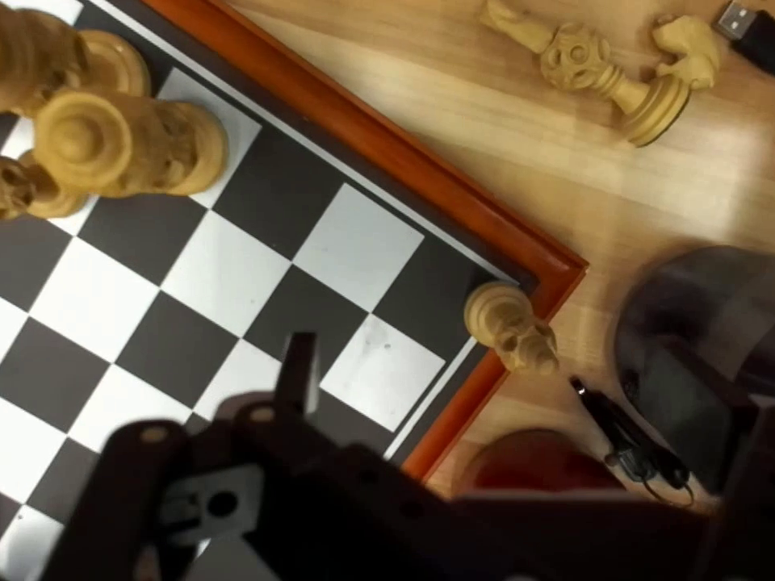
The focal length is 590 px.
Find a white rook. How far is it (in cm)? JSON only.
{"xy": [110, 145], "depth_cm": 13.7}
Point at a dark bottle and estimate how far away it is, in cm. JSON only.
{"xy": [672, 291], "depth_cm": 25.6}
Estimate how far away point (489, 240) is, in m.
0.251
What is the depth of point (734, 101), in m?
0.261
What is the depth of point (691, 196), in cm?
26.9
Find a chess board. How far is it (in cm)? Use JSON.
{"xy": [94, 278], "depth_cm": 24.6}
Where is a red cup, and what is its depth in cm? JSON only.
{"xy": [538, 460], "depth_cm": 26.5}
